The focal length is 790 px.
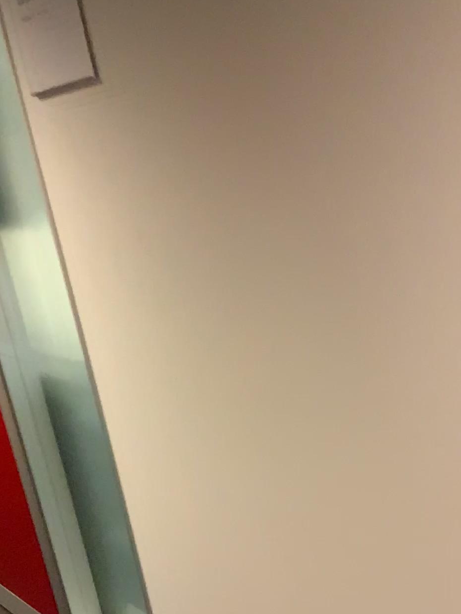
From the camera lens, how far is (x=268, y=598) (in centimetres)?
140

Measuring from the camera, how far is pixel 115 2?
47.9 inches

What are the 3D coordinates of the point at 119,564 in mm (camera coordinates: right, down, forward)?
(-294, 686, 2088)

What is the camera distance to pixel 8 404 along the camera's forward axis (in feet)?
6.77

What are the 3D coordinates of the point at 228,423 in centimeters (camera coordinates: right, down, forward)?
(0, 20, 133)

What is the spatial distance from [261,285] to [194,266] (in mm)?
160

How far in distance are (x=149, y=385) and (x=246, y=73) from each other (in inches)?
26.3

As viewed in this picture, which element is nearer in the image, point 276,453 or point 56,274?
point 276,453

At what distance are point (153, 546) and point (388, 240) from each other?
1005 mm

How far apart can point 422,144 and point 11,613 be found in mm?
2186

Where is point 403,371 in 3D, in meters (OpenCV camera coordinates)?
(0.22, 0.08, 1.00)

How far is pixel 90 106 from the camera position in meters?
1.36

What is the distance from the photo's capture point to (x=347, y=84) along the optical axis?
0.93m

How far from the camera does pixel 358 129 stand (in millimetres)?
936

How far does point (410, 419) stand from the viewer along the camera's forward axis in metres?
1.01

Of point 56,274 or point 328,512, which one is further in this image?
point 56,274

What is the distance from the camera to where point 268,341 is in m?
1.17

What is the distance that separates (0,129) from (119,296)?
2.08ft

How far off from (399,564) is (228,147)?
64 centimetres

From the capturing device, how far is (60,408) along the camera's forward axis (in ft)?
6.76
